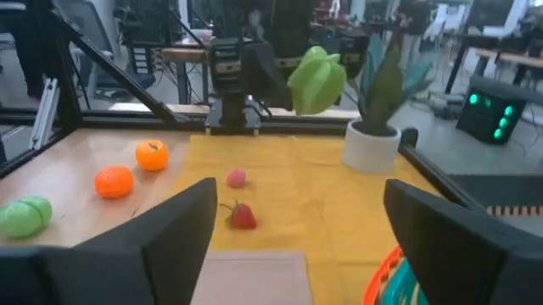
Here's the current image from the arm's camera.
As seen in the frame, should the fruit at (151, 149) be carried up or down to reach the red strawberry at (242, 217)?
Down.
For the fruit at (151, 149) to end up at the red strawberry at (242, 217), does it shift right or left?
Right.
